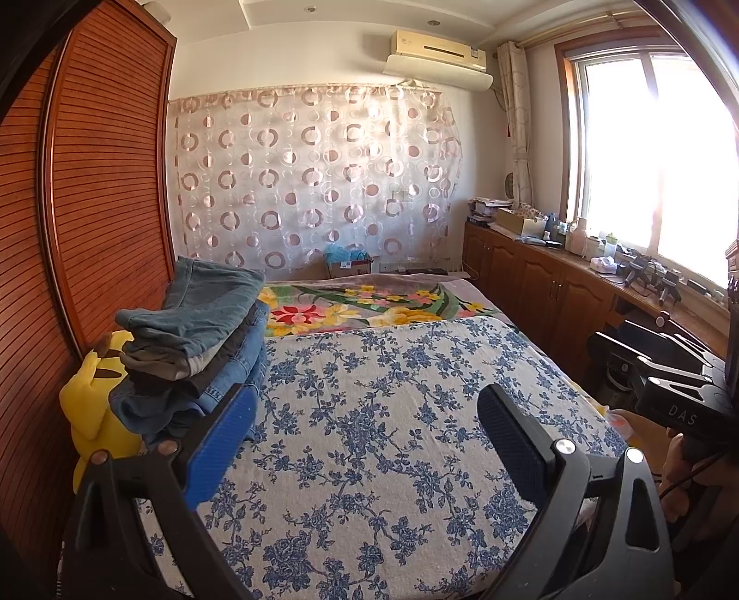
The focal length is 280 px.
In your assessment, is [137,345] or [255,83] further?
[255,83]

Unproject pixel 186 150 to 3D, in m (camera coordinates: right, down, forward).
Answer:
(-1.368, -1.180, 1.581)

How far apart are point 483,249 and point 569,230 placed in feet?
2.367

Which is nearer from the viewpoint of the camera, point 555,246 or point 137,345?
point 137,345

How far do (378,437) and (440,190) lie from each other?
7.065ft

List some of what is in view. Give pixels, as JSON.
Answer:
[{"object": "yellow plush toy", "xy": [93, 406]}]

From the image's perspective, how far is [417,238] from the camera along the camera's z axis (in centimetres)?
223.7

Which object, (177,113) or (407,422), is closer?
(407,422)

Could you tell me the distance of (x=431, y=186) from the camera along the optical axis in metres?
2.072

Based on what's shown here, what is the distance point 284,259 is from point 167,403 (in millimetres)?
1979

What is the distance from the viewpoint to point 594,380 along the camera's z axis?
3.628 feet

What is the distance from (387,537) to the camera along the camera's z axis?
0.210 metres

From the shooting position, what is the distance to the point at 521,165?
178.4 centimetres

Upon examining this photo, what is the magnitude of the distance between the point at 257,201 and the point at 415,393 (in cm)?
195.7

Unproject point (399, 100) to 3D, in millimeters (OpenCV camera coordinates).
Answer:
(241, -1569, 1740)

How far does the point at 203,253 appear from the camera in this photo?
1.960m

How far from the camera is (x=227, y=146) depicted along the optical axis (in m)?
1.659

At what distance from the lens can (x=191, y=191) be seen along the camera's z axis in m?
1.730
